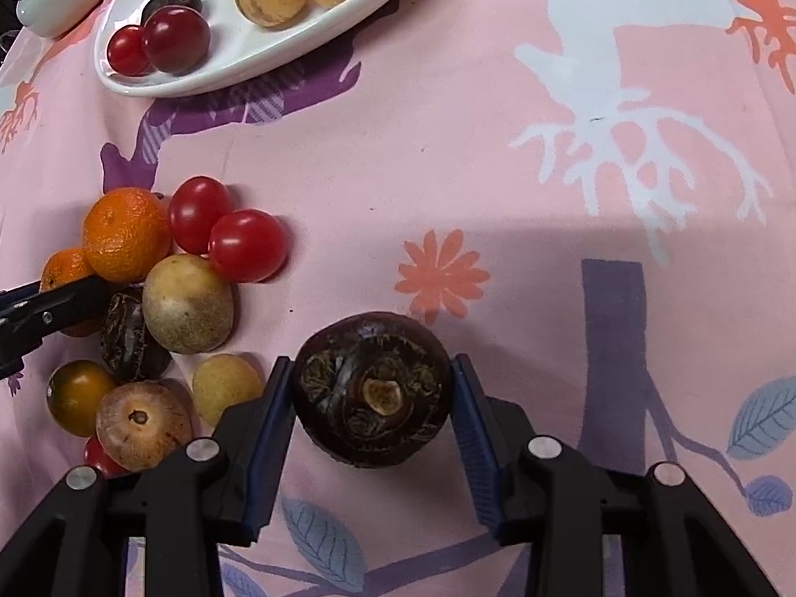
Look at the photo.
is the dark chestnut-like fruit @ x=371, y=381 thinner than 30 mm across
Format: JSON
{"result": false}

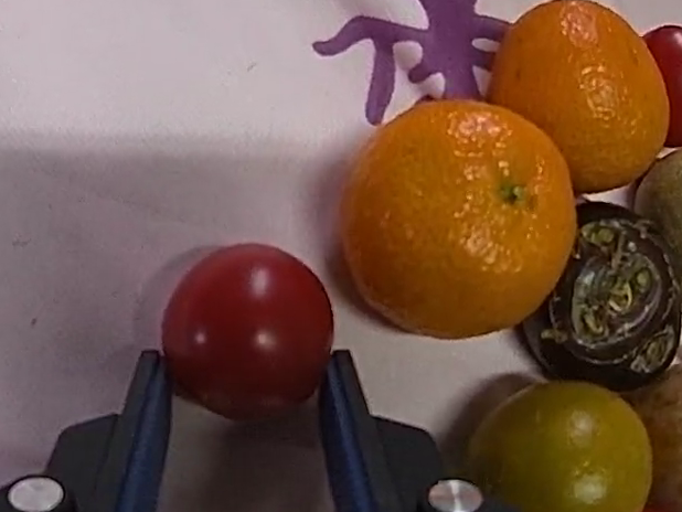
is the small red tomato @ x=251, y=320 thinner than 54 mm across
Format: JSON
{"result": true}

